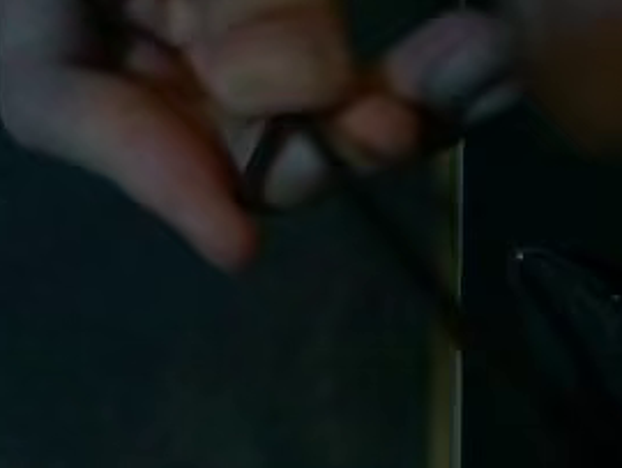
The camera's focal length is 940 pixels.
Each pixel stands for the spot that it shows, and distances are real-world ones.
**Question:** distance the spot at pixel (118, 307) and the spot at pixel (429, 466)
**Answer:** Approximately 43.6 cm.

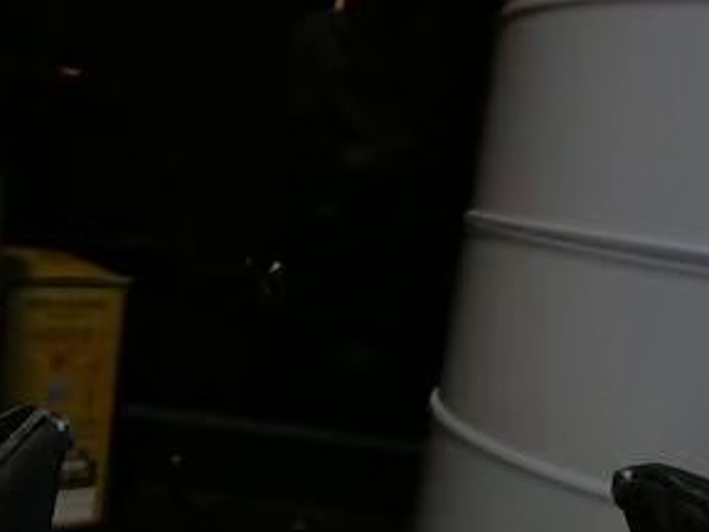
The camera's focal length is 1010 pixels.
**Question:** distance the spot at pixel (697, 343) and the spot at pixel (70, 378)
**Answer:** Approximately 31.1 cm.

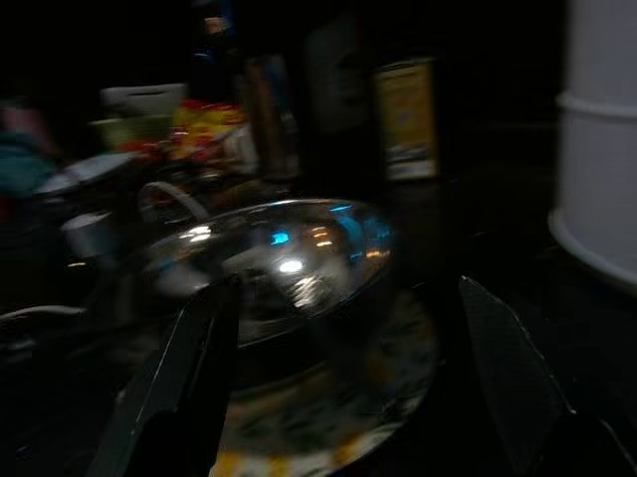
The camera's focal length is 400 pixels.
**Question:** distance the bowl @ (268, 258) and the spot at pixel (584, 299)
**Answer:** Approximately 19.5 cm.

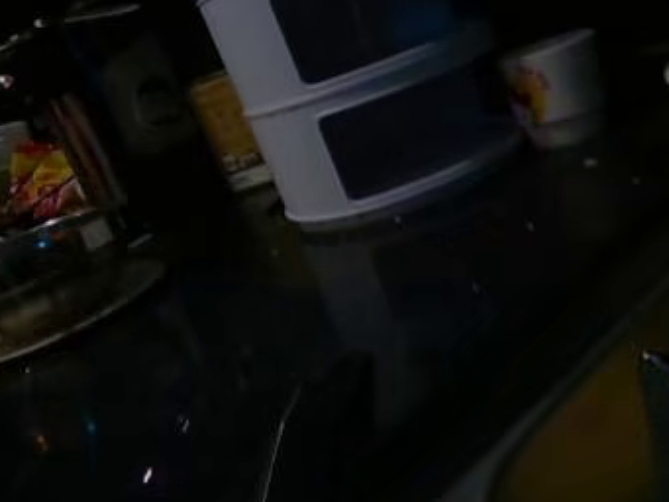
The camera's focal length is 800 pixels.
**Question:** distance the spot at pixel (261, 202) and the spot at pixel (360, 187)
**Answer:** Approximately 27.5 cm.

